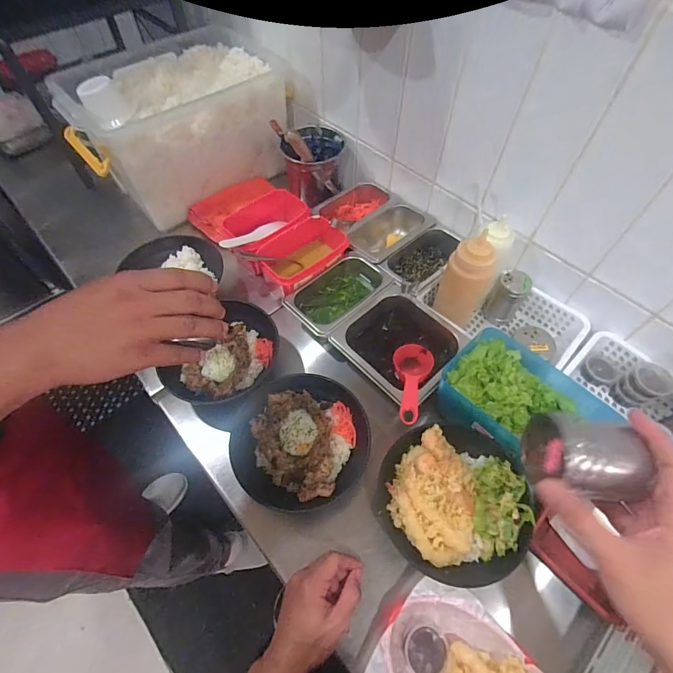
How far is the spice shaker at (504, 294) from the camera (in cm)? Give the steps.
Endpoints: (523, 271), (491, 323)
Actual span ≈ 10.5 cm
Span in the image = sqrt((523 - 491)^2 + (323 - 271)^2) = 61 px
Focal length ≈ 380 px
Depth = focal length * actual span / span in the image = 380 * 10.5 / 61 = 65.4 cm
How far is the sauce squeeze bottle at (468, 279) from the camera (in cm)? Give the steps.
Endpoints: (486, 232), (441, 316)
Actual span ≈ 15.3 cm
Span in the image = sqrt((486 - 441)^2 + (316 - 232)^2) = 95 px
Depth = focal length * actual span / span in the image = 380 * 15.3 / 95 = 61.2 cm
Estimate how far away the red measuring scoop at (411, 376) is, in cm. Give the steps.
Endpoints: (405, 344), (415, 423)
Actual span ≈ 11.9 cm
Span in the image = sqrt((415 - 405)^2 + (423 - 344)^2) = 80 px
Depth = focal length * actual span / span in the image = 380 * 11.9 / 80 = 56.5 cm
